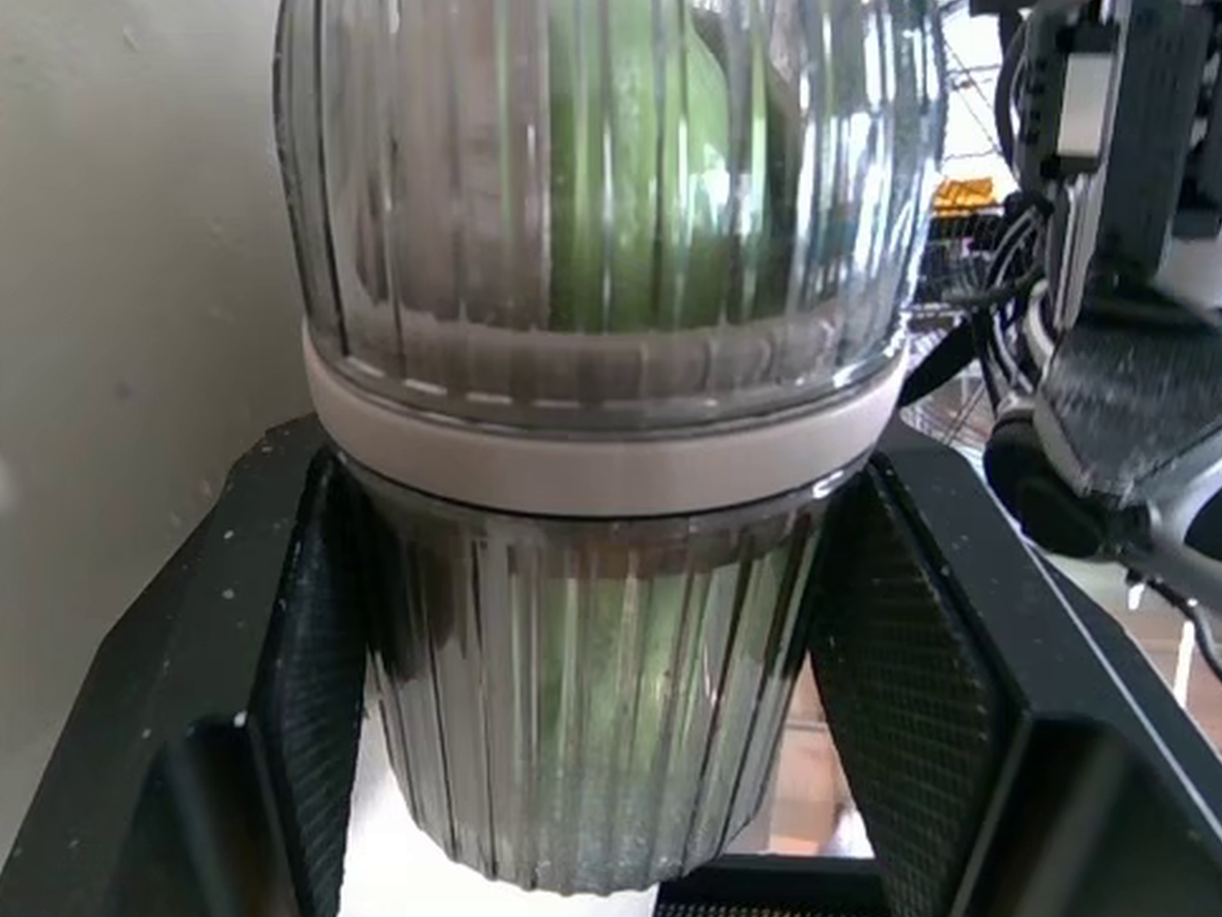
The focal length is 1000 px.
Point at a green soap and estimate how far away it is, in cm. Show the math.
Position in the image: (670, 125)
Opposite edges: (552, 154), (729, 153)
Apparent size = √((729 - 552)² + (154 - 153)²) = 177 px
Actual size ≈ 1.0 cm
Depth = focal length × actual size / apparent size = 1000 × 1.0 / 177 = 5.6 cm
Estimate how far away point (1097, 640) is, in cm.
6.1
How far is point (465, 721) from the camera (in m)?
0.080
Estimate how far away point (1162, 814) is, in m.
0.053
